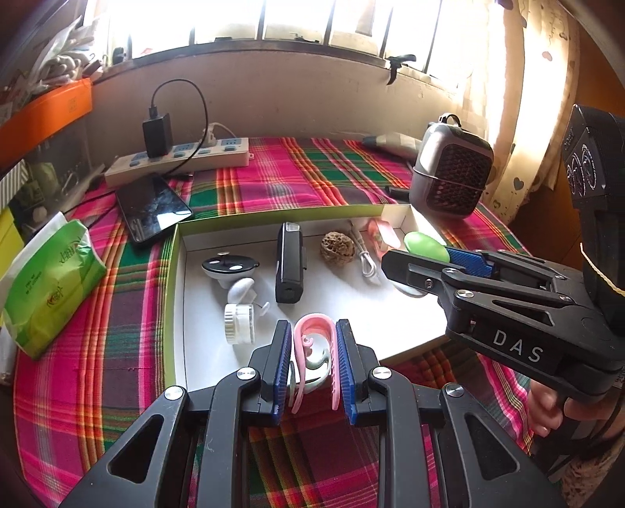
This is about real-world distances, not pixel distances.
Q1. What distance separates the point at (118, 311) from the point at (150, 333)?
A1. 0.045 metres.

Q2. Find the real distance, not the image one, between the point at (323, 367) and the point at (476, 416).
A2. 0.081 metres.

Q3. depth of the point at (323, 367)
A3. 0.118 metres.

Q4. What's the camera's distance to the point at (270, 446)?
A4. 0.115 metres.

